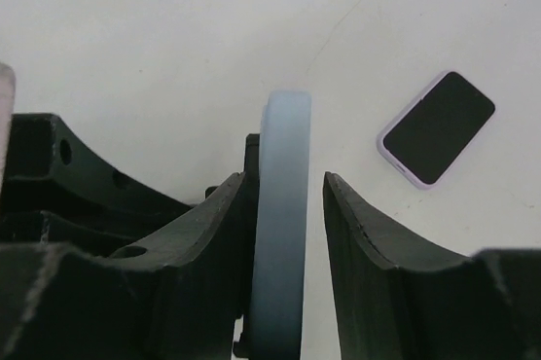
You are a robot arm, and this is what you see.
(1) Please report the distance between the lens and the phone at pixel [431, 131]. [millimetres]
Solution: 415 mm
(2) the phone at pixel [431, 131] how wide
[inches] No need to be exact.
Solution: 3 in
